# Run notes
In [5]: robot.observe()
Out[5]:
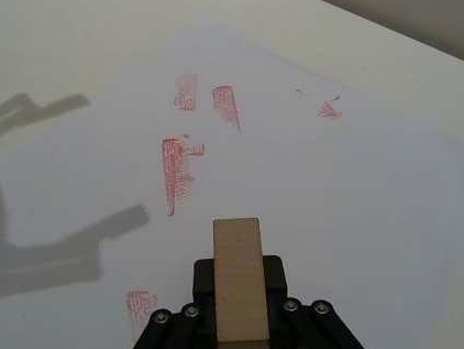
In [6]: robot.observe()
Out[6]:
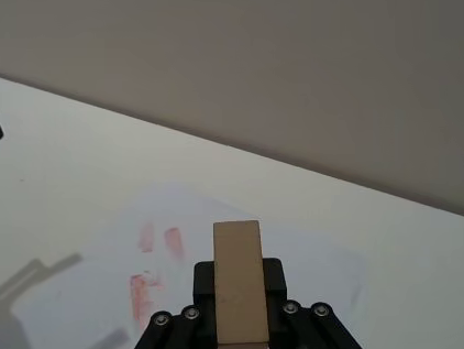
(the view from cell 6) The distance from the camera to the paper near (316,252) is 347 mm.
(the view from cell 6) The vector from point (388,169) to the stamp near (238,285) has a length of 272 mm.
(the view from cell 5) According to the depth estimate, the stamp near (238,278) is 154 mm from the camera.
